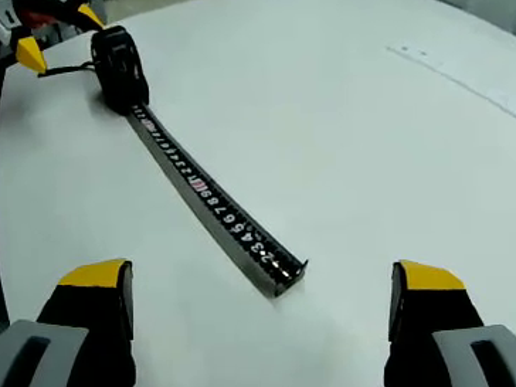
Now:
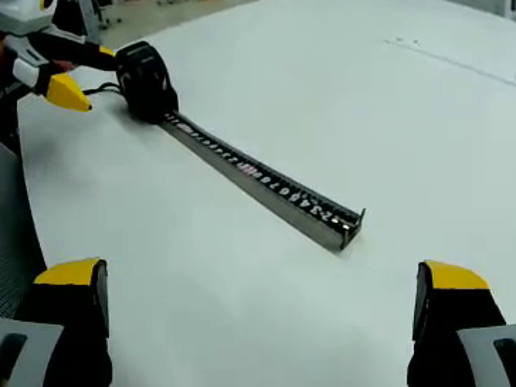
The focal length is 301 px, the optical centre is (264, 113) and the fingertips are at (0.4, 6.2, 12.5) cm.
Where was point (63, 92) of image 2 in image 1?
[27, 58]
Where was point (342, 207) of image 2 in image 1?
[285, 250]
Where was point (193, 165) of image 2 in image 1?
[148, 167]
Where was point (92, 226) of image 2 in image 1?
[46, 212]
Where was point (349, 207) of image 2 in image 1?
[296, 249]
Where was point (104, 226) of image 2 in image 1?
[56, 213]
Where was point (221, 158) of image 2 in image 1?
[175, 166]
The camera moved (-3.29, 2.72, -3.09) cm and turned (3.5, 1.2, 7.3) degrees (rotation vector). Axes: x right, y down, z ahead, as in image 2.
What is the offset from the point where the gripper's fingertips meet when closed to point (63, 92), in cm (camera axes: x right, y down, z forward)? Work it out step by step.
Same point in image 1: (27, 58)
Lens distortion: too large to triangulate
Depth by eye ≈ 22.7 cm
Right of the camera ≈ -18.2 cm
Down from the camera ≈ -1.9 cm
From the fingertips = (right, down, depth) − fingertips = (-18.2, -1.9, 22.7) − (0.4, 6.2, 12.5) = (-18.6, -8.1, 10.2) cm
Would the fingertips close on that exact spot? no
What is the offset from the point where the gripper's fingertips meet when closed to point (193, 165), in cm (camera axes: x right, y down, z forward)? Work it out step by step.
Same point in image 1: (148, 167)
Lens distortion: too large to triangulate
Depth by eye ≈ 26.8 cm
Right of the camera ≈ -6.5 cm
Down from the camera ≈ 4.7 cm
From the fingertips = (right, down, depth) − fingertips = (-6.5, 4.7, 26.8) − (0.4, 6.2, 12.5) = (-6.9, -1.5, 14.3) cm
Would the fingertips close on that exact spot? no
